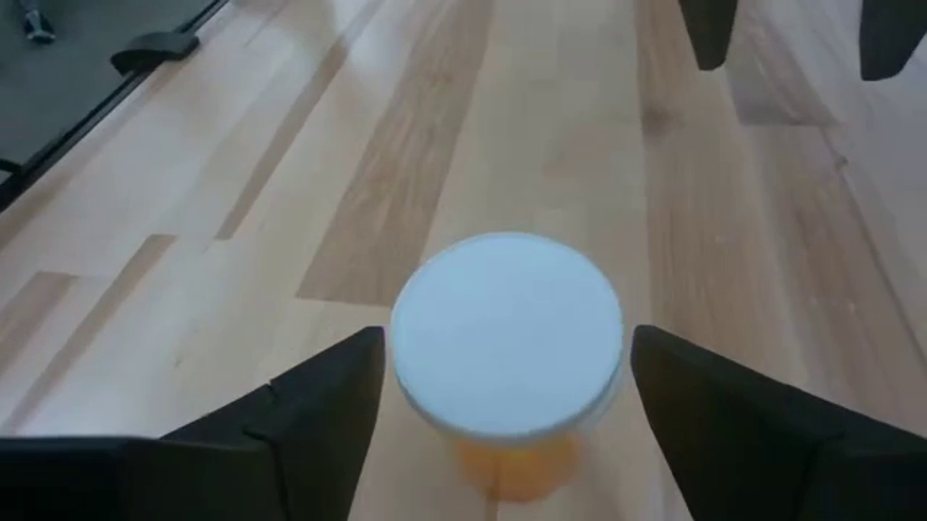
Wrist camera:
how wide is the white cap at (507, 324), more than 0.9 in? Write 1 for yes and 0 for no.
1

